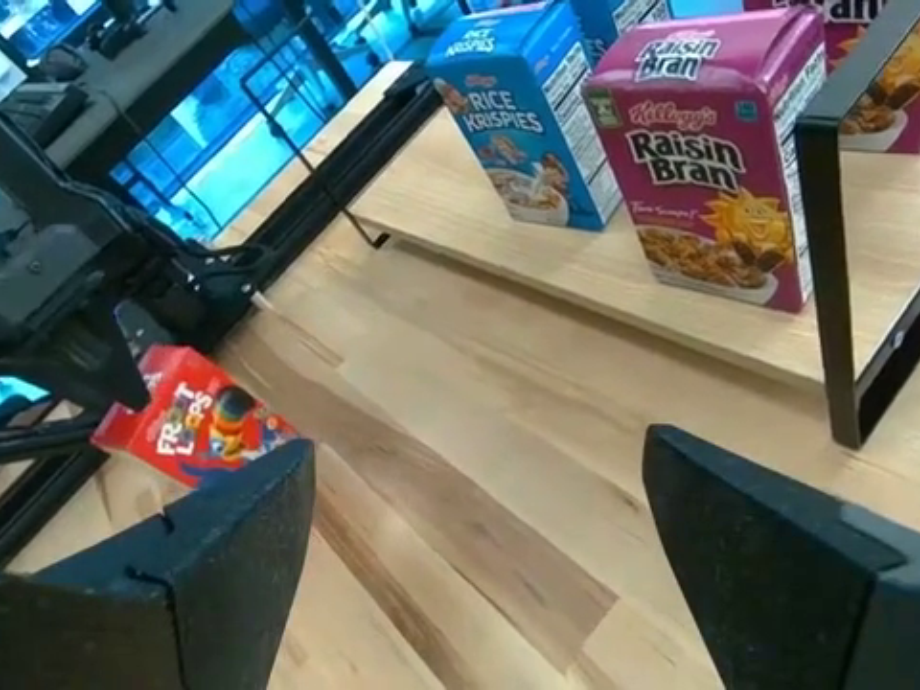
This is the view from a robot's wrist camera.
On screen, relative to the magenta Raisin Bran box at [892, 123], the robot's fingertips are lower.
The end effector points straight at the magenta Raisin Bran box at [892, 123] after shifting 206mm to the right and 52mm up.
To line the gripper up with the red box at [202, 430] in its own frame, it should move 149mm to the left and 134mm down.
